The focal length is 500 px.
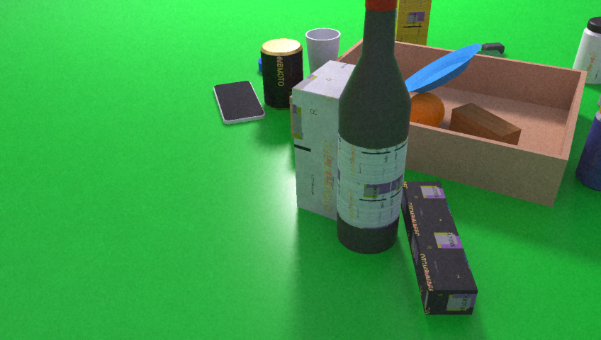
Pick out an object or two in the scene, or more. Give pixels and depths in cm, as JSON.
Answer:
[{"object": "cup", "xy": [322, 47], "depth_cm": 90.8}, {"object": "plug", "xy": [493, 47], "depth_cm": 107.6}, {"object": "bottle", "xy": [373, 139], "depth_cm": 50.4}, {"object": "phone", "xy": [238, 103], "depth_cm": 91.5}]

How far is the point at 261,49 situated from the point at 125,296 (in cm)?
48.4

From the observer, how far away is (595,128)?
65.0cm

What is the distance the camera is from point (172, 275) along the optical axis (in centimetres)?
57.7

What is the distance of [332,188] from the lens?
0.622 metres

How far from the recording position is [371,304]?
0.534 metres

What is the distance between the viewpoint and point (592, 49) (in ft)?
2.996

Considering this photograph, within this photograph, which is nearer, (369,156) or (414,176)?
(369,156)

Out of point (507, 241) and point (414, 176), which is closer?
point (507, 241)

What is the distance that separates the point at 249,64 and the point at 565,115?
62.5 centimetres

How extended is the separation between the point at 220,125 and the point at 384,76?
44.4 centimetres

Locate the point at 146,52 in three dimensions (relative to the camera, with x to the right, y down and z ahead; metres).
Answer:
(-0.360, -0.274, 1.159)

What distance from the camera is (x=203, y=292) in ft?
1.822

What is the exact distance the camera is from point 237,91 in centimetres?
95.7

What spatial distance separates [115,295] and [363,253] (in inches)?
11.39

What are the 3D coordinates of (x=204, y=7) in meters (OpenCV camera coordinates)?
(-0.278, -0.471, 1.439)

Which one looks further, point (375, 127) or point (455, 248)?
point (455, 248)

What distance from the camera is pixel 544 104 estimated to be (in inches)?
34.68
